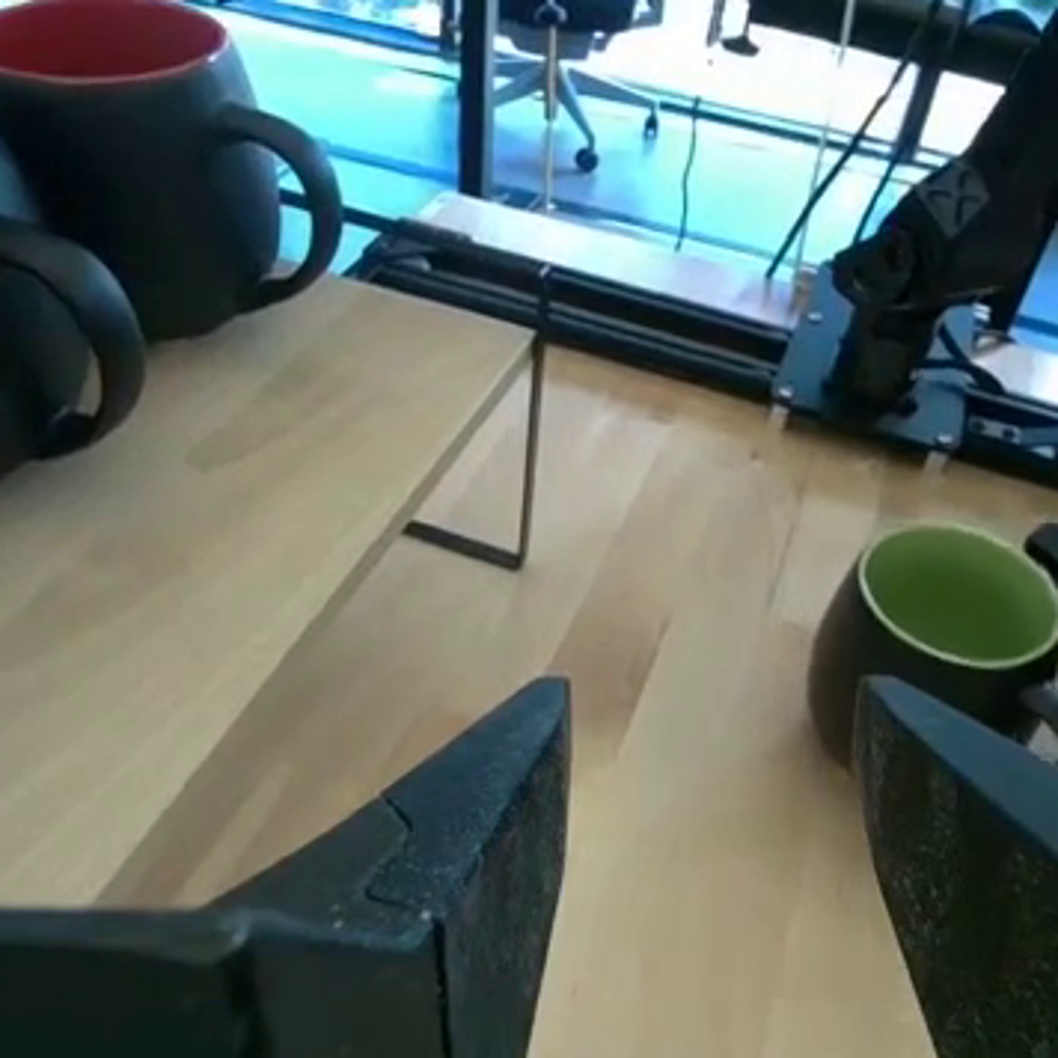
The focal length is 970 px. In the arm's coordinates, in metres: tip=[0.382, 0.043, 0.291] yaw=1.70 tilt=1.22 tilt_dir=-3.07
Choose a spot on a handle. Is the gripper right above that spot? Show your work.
Handle: pixel (1, 239)
Going straight down, the gripper lands: below the picture
Offset right in the picture ≈ -0.176 m
Offset up in the picture ≈ 0.182 m
Picture right, in the arm's axes = (cos(yaw), sin(yaw)) = (cos(1.70), sin(1.70)) = (-0.129, 0.992)
Picture up, in the arm's axes = (-sin(yaw), cos(yaw)) = (-0.992, -0.129)
Move = offset right × picture right + offset up × picture up = -0.176 × (-0.129, 0.992) + 0.182 × (-0.992, -0.129) = (-0.158, -0.198) m
New position = tip + move = (0.382, 0.043) + (-0.158, -0.198) = (0.224, -0.155) m
Distance to move = √((-0.158)² + (-0.198)²) = 0.253 m
Lined up (within 0.02 m)? 0.253 ≥ 0.02, so no
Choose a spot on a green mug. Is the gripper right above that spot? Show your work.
Green mug: pixel (946, 619)
Going straight down, the gripper lands: below the picture
Offset right in the picture ≈ 0.170 m
Offset up in the picture ≈ 0.246 m
Picture right, in the arm's axes = (cos(yaw), sin(yaw)) = (cos(1.70), sin(1.70)) = (-0.129, 0.992)
Picture up, in the arm's axes = (-sin(yaw), cos(yaw)) = (-0.992, -0.129)
Move = offset right × picture right + offset up × picture up = 0.170 × (-0.129, 0.992) + 0.246 × (-0.992, -0.129) = (-0.266, 0.137) m
New position = tip + move = (0.382, 0.043) + (-0.266, 0.137) = (0.116, 0.180) m
Distance to move = √((-0.266)² + 0.137²) = 0.299 m
Lined up (within 0.02 m)? 0.299 ≥ 0.02, so no
